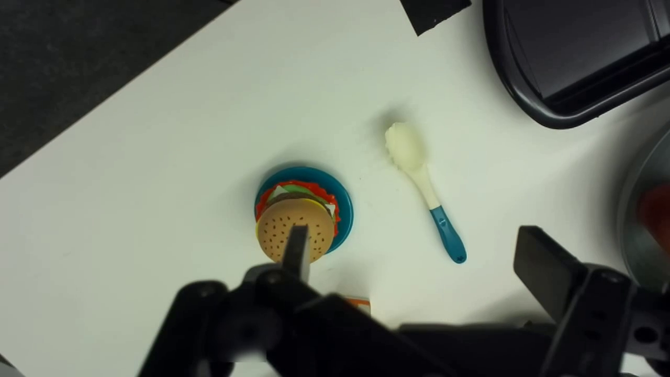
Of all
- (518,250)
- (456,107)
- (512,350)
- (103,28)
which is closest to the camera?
(512,350)

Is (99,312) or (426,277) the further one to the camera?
(99,312)

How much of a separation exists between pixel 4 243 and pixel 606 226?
63.9 centimetres

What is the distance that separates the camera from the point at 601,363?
74 millimetres

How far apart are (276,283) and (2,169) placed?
5.261 feet

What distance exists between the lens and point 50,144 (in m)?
0.382

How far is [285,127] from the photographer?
366 mm

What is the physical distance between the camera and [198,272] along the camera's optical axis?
16.77 inches

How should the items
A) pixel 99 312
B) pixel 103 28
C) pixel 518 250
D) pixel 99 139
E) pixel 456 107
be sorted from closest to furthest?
1. pixel 518 250
2. pixel 456 107
3. pixel 99 139
4. pixel 99 312
5. pixel 103 28

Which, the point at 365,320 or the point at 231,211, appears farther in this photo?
the point at 231,211

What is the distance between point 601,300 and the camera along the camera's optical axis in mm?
97

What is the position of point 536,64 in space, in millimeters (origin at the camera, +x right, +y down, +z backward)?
(172, -107, -330)

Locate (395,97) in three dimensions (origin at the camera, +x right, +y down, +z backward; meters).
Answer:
(0.054, -0.085, -0.352)

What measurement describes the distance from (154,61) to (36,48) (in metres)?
0.352

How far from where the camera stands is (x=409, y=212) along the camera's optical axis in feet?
1.279

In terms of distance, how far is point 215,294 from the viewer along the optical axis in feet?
0.349

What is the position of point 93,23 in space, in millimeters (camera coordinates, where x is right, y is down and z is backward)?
(-702, -480, -1113)

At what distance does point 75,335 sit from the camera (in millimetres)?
465

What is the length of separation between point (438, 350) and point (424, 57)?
0.983ft

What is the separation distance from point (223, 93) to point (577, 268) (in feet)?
1.043

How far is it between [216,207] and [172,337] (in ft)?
1.048

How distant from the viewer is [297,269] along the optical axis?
125mm

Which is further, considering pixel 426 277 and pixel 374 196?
pixel 426 277
